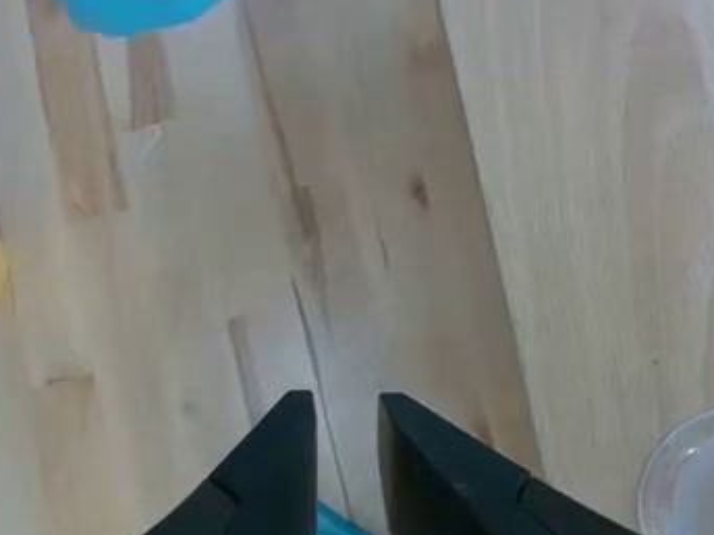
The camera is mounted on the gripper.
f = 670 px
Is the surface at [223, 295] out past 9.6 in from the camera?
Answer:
yes
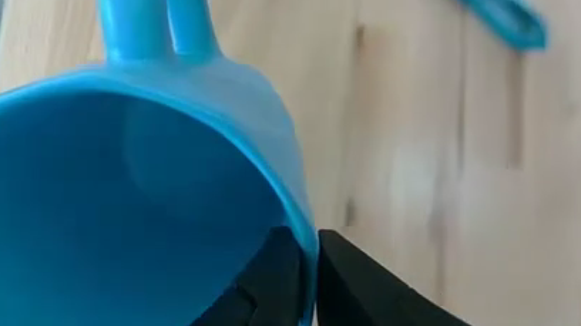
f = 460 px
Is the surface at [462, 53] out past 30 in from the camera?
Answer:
no
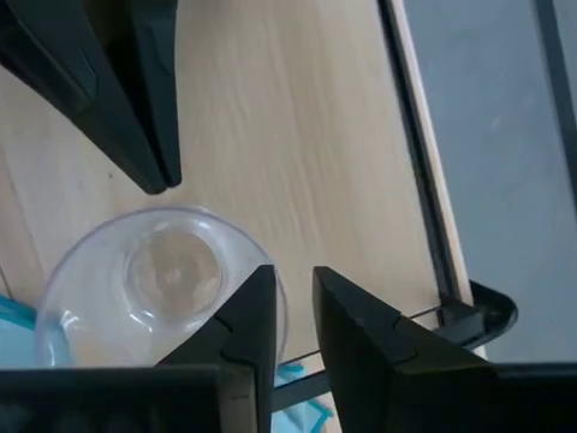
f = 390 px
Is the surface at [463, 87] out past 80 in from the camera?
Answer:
no
